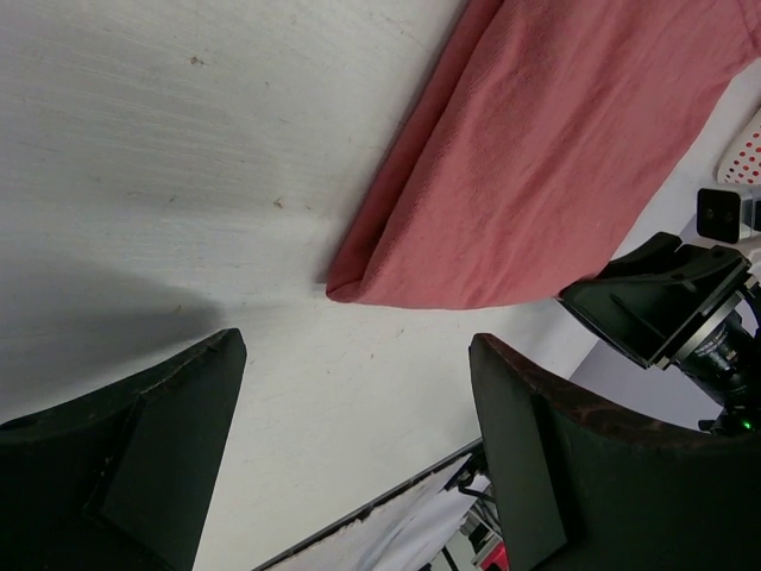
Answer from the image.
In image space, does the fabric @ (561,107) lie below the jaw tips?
no
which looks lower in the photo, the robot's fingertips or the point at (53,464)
the point at (53,464)
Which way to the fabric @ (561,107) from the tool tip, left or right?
right
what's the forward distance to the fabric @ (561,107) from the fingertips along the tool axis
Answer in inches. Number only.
4.2
